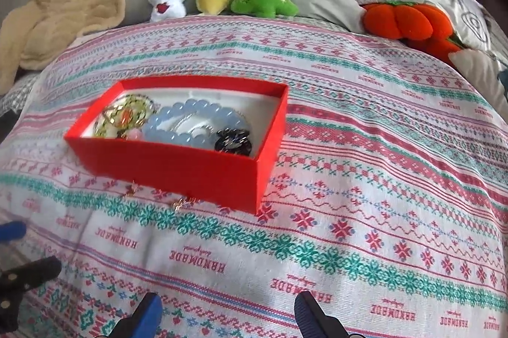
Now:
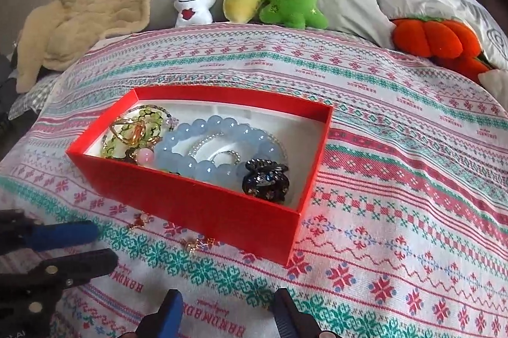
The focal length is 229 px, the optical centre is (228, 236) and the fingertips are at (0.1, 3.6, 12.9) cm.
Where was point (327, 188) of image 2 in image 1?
[289, 152]
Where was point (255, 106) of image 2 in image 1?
[224, 89]
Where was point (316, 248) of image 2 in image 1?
[280, 199]
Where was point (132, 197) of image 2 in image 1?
[123, 172]
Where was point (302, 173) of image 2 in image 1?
[263, 136]
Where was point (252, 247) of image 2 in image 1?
[227, 200]
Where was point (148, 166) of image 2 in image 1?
[139, 140]
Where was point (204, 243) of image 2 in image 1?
[187, 202]
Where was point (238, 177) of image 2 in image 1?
[212, 143]
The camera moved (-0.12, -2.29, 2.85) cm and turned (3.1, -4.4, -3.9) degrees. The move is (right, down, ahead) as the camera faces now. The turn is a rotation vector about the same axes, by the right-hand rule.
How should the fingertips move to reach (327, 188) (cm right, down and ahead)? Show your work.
Same point in image 1: (289, 152)
Lens distortion: too large to triangulate
Depth ≈ 15.4 cm
Right of the camera ≈ 7.3 cm
Down from the camera ≈ -3.5 cm
Offset = (right, down, depth) - fingertips = (7.3, -3.5, 15.4) - (0.1, 3.6, 12.9) = (7.2, -7.1, 2.5) cm
Between the fingers? no
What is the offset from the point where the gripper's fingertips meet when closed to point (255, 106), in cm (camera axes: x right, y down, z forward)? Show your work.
Same point in image 1: (224, 89)
Lens distortion: too large to triangulate
Depth ≈ 14.4 cm
Right of the camera ≈ 1.9 cm
Down from the camera ≈ -9.3 cm
Offset = (right, down, depth) - fingertips = (1.9, -9.3, 14.4) - (0.1, 3.6, 12.9) = (1.8, -12.9, 1.5) cm
Between the fingers? no
